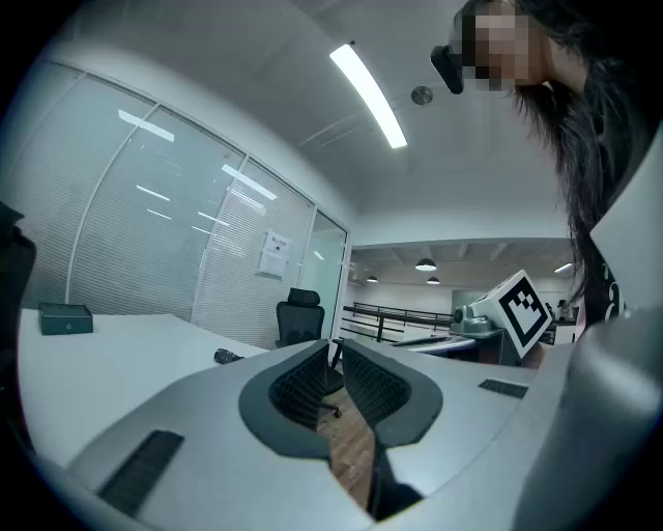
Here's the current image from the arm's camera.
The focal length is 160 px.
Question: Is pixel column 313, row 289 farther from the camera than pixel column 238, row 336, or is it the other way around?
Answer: pixel column 313, row 289

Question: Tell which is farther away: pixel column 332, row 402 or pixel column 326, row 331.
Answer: pixel column 326, row 331

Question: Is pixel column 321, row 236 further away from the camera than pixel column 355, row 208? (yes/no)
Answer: no

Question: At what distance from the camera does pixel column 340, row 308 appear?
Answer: 262 cm

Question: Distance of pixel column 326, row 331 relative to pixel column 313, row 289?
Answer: 82 cm

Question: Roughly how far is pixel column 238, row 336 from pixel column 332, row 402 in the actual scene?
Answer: 117 cm

